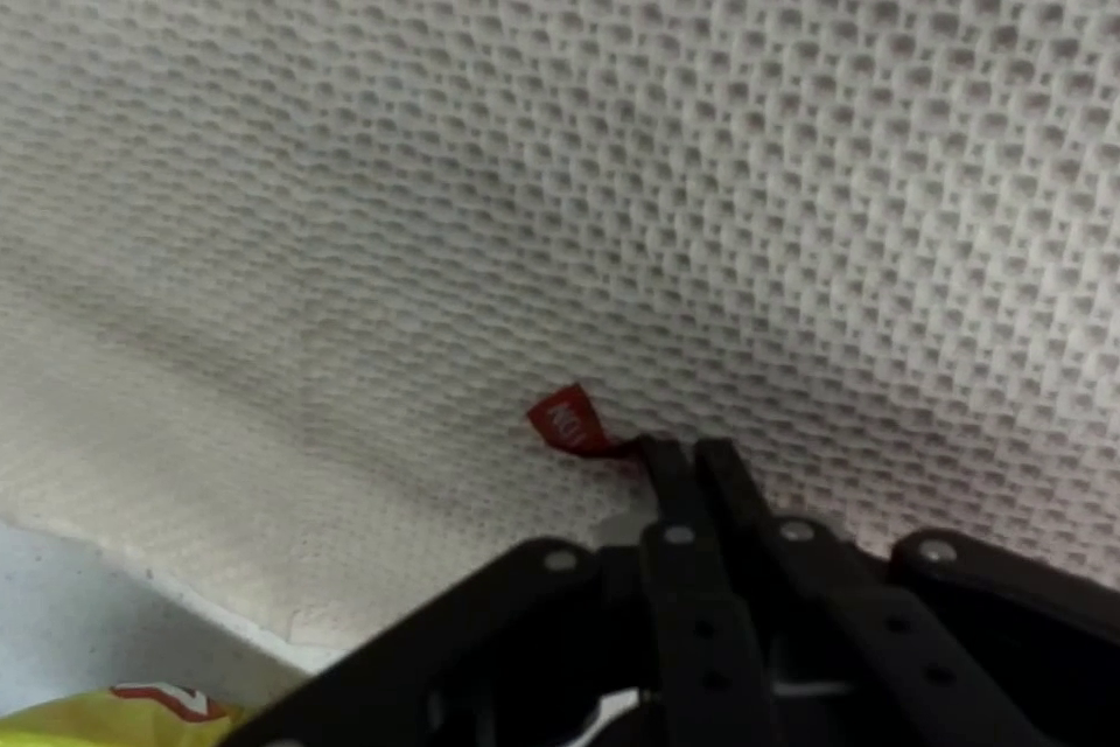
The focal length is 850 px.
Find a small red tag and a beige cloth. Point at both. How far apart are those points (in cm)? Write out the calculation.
Small red tag: pixel (566, 423), depth ≈ 18.2 cm
Beige cloth: pixel (218, 242), depth ≈ 18.5 cm
Gap in the image plane ≈ 8.5 cm
Depth gap = 18.5 - 18.2 = 0.3 cm
Distance = √(gap in the image plane² + depth gap²) = √(8.5² + 0.3²) = 8.5 cm
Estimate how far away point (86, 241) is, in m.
0.196
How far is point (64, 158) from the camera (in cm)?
18.5
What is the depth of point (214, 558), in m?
0.250
